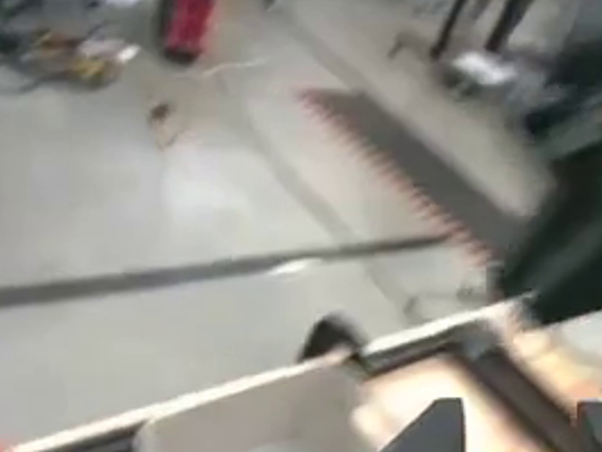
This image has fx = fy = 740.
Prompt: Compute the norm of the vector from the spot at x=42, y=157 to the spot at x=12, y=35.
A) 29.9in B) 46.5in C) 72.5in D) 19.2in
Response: A) 29.9in

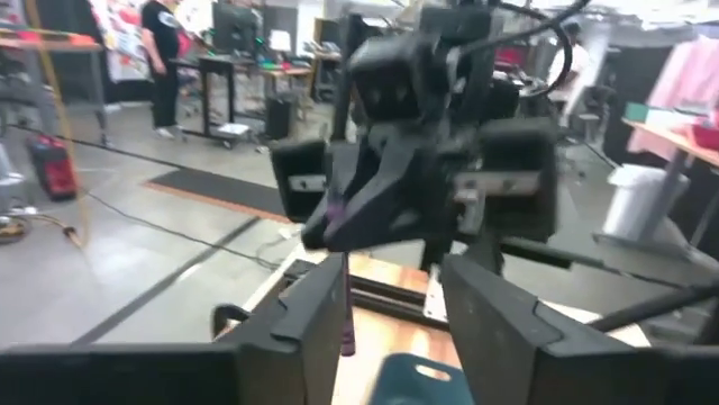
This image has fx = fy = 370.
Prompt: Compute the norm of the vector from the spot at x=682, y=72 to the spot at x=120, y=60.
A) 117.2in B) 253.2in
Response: B) 253.2in

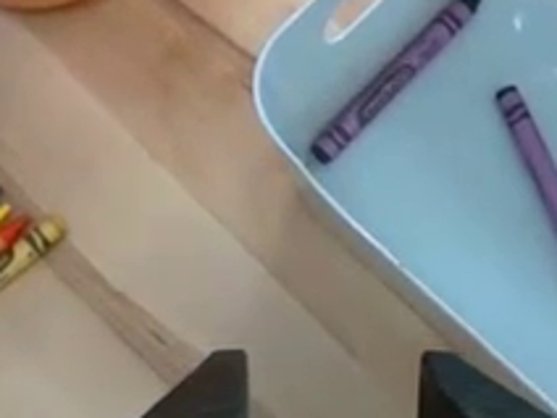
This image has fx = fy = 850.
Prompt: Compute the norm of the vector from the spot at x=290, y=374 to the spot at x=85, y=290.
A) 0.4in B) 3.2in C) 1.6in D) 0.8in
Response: B) 3.2in

